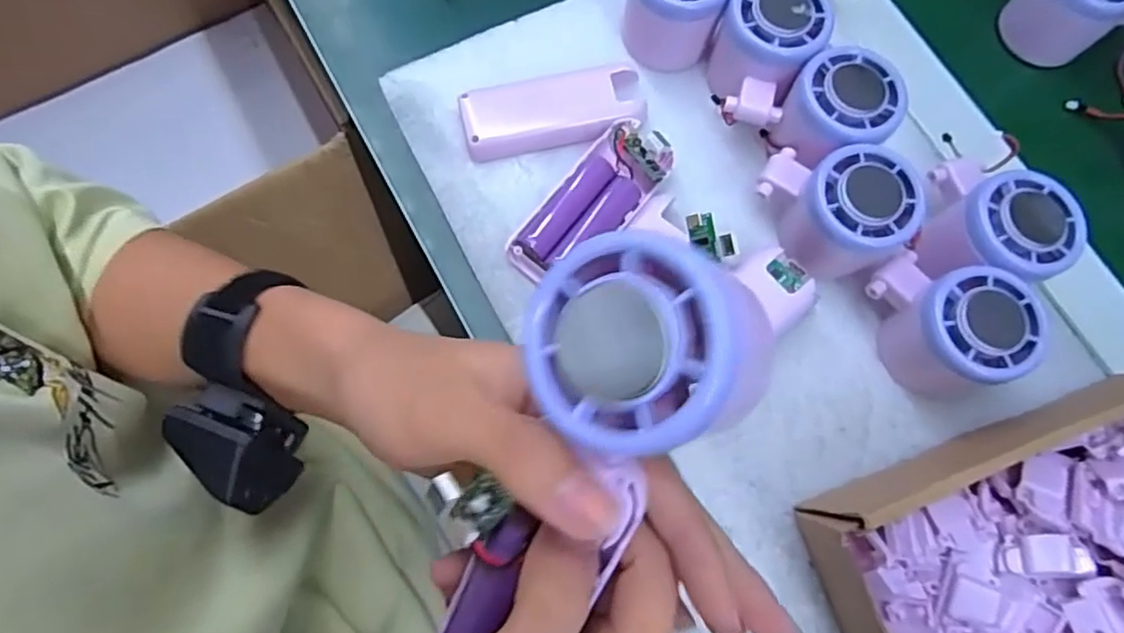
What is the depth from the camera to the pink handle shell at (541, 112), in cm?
37.9
